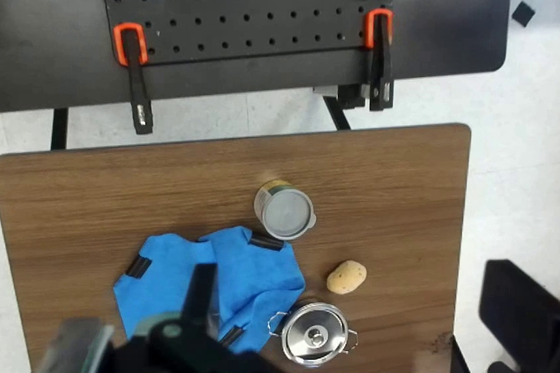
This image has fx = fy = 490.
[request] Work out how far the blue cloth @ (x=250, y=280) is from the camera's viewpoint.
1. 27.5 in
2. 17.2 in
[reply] 1
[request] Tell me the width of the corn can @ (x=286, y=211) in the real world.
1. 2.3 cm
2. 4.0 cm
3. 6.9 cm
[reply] 3
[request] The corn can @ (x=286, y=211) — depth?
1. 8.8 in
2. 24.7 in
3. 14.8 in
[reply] 2
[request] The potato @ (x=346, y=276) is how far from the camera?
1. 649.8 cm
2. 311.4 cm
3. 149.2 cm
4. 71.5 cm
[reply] 4
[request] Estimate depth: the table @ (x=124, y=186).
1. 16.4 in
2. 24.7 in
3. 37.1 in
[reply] 2
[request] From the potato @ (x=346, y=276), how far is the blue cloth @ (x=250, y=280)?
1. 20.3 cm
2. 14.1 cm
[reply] 2
